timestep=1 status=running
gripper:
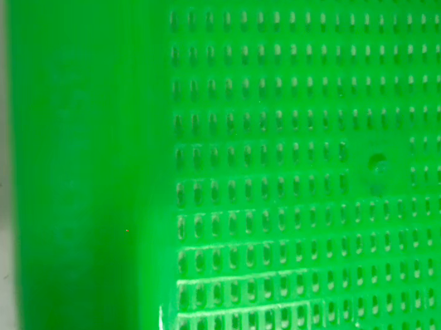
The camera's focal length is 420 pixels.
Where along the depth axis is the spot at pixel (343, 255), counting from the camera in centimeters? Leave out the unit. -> 18.4
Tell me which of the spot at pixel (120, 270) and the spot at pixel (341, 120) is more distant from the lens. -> spot at pixel (341, 120)
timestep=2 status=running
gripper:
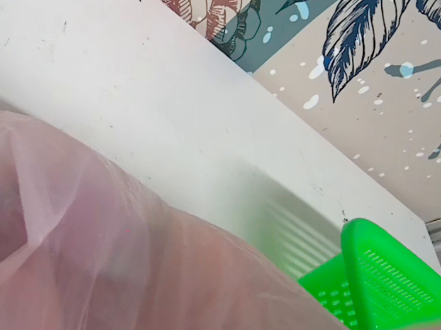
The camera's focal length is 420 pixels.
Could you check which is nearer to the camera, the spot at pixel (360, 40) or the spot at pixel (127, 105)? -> spot at pixel (127, 105)
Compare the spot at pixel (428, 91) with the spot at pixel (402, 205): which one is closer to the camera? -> spot at pixel (428, 91)
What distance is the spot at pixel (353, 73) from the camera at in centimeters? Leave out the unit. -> 67.2
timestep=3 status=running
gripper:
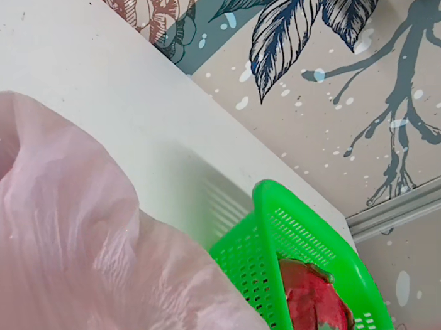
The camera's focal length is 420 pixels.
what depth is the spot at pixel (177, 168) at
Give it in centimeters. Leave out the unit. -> 53.0
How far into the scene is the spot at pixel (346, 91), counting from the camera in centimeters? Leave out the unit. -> 79.8
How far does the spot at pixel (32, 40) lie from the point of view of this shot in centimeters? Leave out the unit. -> 40.0
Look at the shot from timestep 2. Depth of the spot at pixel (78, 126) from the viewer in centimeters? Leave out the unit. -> 32.6
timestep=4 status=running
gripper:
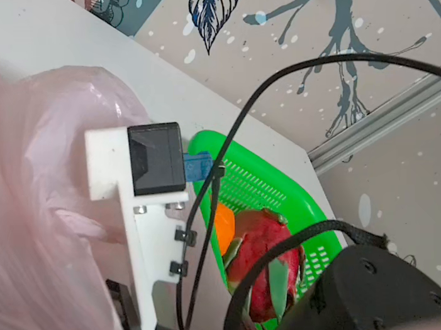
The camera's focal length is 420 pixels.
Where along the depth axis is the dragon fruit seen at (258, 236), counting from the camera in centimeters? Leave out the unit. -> 49.4
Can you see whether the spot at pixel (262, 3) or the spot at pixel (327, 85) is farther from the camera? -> spot at pixel (327, 85)
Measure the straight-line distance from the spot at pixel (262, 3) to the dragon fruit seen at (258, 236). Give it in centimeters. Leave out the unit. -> 39.7
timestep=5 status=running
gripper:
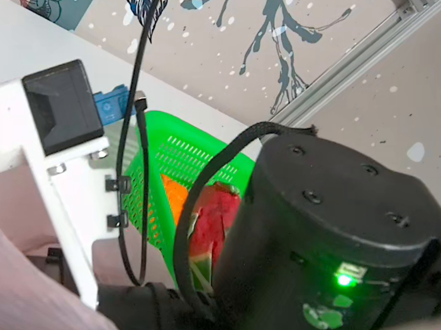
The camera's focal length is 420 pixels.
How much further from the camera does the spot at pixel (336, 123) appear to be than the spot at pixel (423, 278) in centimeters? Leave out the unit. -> 85.6
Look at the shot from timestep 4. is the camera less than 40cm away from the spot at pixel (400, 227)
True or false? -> False
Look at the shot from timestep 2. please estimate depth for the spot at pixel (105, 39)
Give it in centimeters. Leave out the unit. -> 39.9
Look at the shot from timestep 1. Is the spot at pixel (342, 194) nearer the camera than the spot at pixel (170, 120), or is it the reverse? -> spot at pixel (170, 120)
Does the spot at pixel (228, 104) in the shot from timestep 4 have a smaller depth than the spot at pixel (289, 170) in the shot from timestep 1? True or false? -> False
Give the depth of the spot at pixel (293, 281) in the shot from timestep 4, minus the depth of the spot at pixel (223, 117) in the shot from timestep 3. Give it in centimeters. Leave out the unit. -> -25.2
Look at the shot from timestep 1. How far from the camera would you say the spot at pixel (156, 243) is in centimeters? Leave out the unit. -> 14.9
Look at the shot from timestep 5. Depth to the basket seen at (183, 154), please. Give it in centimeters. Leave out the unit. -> 51.9
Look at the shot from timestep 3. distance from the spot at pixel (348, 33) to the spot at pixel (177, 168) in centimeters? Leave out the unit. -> 36.8
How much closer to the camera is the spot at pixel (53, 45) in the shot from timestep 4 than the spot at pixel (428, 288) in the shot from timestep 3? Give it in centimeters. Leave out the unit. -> 45.5
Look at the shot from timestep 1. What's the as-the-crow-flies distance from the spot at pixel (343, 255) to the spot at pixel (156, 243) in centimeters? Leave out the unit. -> 7.7
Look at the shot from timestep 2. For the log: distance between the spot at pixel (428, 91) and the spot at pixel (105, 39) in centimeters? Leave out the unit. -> 52.2
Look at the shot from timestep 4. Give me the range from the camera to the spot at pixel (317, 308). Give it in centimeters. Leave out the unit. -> 17.0
